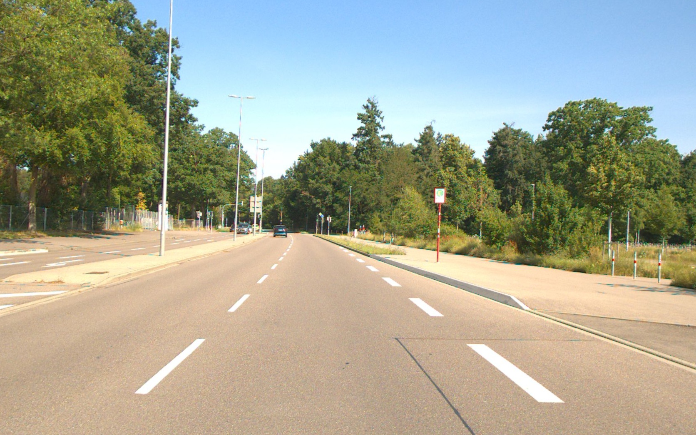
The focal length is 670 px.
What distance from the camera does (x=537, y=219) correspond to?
35.7 metres

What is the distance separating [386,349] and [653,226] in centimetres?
5867

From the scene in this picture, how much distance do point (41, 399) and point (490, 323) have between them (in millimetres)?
7486

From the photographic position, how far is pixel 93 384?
21.1 feet

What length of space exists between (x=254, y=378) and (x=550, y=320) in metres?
6.74

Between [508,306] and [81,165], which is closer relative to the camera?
[508,306]

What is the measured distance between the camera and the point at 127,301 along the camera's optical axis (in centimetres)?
1353

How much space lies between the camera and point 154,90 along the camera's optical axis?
197 ft

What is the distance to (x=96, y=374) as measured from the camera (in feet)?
22.5

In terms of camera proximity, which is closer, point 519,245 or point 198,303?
point 198,303

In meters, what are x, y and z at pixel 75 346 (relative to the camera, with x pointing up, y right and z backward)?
(-1.54, -3.41, -8.37)

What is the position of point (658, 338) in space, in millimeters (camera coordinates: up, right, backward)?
(-1718, 4634, -10054)

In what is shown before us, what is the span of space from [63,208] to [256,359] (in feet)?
195

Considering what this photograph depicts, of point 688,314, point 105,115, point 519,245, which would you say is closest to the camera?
point 688,314

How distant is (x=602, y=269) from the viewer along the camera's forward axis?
1066 inches

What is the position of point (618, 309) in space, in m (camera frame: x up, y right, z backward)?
(-1.72, 5.26, -13.11)

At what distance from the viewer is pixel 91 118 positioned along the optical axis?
164 feet

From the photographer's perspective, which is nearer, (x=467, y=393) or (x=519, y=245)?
(x=467, y=393)

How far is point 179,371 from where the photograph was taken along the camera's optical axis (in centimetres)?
703

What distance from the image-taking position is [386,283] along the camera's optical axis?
18910mm

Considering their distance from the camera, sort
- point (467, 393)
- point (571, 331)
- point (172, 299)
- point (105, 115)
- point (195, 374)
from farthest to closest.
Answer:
point (105, 115) → point (172, 299) → point (571, 331) → point (195, 374) → point (467, 393)

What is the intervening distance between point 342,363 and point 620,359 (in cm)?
351

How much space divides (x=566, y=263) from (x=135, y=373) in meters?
25.3
